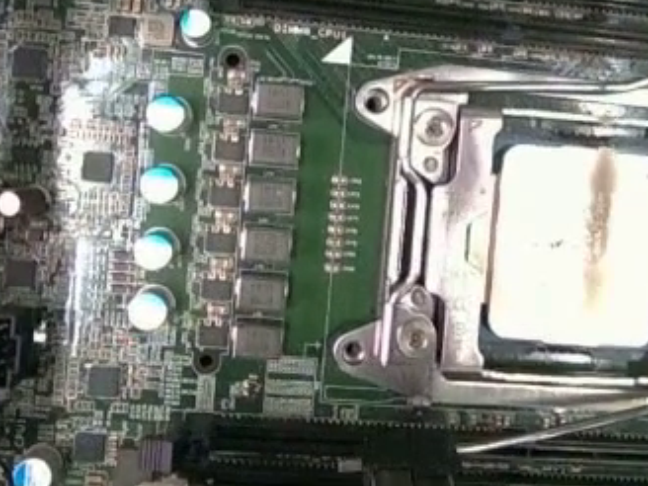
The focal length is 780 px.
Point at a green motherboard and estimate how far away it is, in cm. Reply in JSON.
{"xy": [324, 340], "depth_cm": 17.6}
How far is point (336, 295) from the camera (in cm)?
17.6
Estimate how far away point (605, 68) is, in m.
0.181
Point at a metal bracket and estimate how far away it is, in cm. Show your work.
Pixel: (421, 182)
Endpoints: (548, 407), (572, 80)
Span in the image = √((572 − 548)² + (407 − 80)²) = 328 px
True span ≈ 7.5 cm
Depth = focal length × true span / span in the image = 780 × 7.5 / 328 = 17.8 cm
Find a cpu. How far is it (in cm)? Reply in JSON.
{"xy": [583, 249], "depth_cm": 17.4}
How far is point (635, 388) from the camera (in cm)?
18.0
